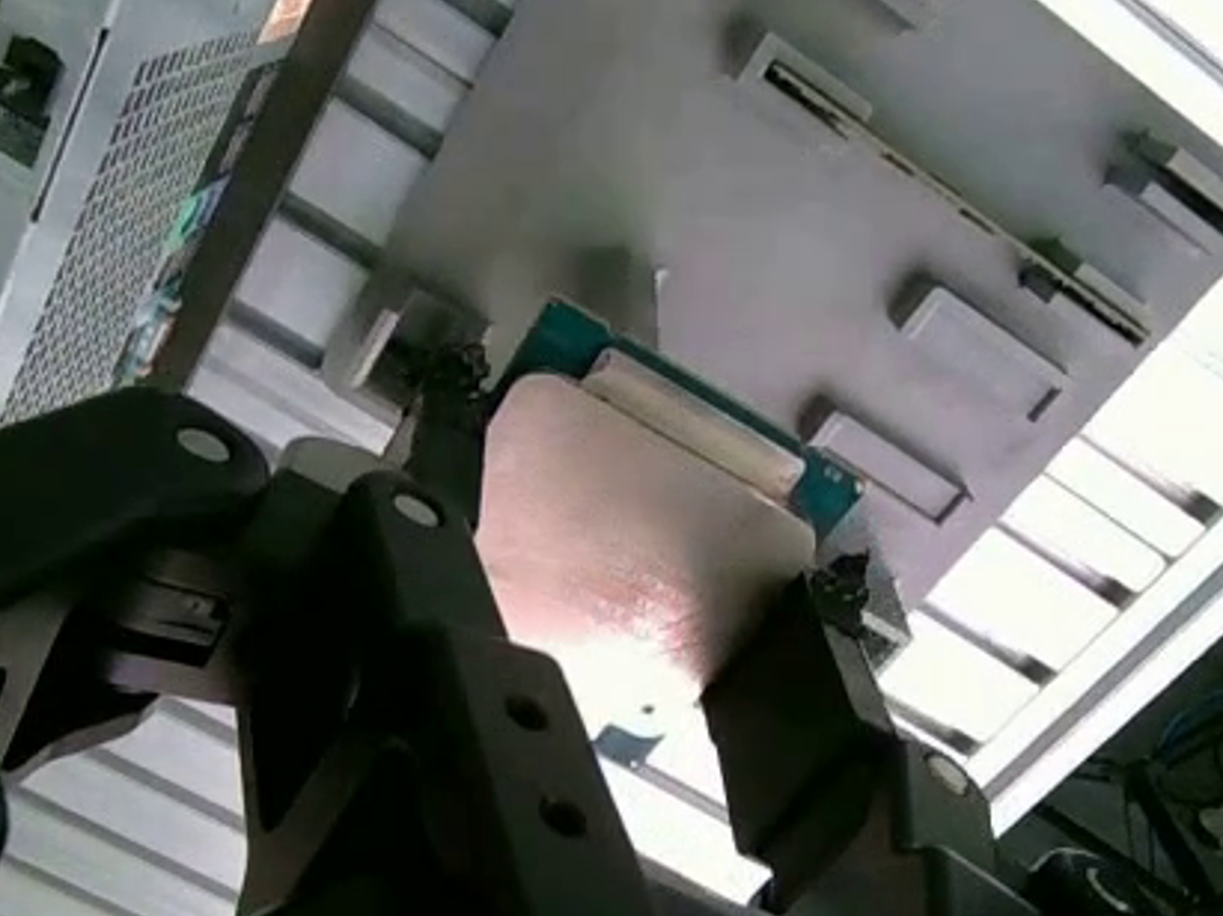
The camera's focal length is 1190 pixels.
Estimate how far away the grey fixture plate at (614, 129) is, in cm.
36.3
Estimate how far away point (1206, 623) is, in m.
0.419
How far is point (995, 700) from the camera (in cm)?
44.3
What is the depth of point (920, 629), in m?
0.429
